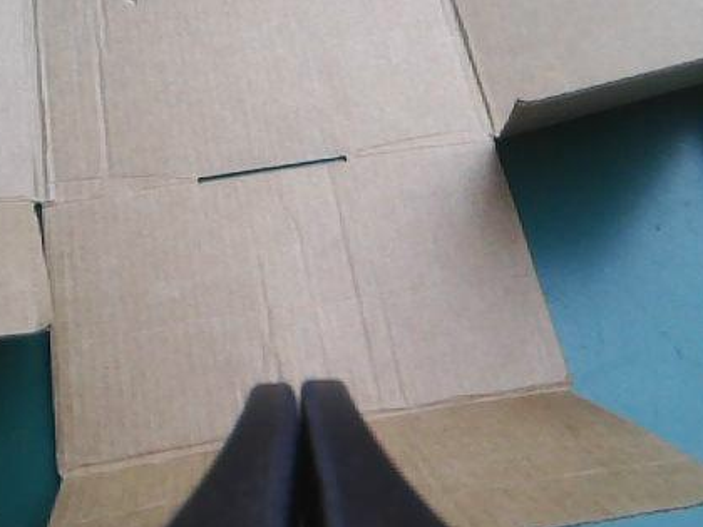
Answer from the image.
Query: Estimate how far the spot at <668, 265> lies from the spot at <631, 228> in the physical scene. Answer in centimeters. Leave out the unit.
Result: 1.9
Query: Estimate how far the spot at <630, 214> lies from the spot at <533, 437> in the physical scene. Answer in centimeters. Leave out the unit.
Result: 10.7
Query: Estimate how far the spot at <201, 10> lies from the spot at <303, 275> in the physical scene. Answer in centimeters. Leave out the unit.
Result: 12.4
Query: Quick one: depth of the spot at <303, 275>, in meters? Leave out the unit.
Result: 0.301
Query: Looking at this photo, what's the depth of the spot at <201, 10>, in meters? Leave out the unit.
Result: 0.338
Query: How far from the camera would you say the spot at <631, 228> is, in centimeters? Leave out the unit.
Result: 32.4
